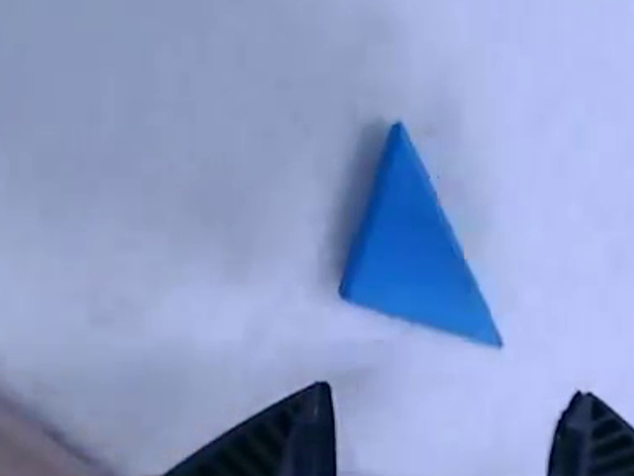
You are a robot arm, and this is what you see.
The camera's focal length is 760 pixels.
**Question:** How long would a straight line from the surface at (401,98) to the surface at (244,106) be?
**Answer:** roughly 3.3 cm

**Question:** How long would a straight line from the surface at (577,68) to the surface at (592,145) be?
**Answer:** roughly 1.7 cm

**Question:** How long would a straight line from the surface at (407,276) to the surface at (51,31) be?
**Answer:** roughly 8.5 cm

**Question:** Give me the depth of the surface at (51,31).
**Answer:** roughly 15.2 cm

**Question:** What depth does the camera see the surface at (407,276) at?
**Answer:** roughly 15.9 cm

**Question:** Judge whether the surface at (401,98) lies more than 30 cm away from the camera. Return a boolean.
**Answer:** false

